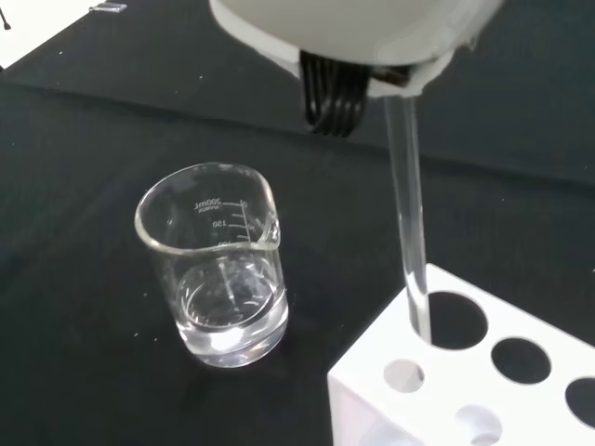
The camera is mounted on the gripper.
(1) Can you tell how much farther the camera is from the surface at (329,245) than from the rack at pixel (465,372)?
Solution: Approximately 0.180 m.
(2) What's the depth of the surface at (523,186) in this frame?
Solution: Approximately 0.415 m.
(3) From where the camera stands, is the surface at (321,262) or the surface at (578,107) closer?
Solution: The surface at (321,262).
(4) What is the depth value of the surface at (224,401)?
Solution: Approximately 0.312 m.
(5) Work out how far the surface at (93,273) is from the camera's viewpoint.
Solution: Approximately 0.390 m.
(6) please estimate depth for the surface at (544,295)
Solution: Approximately 0.345 m.
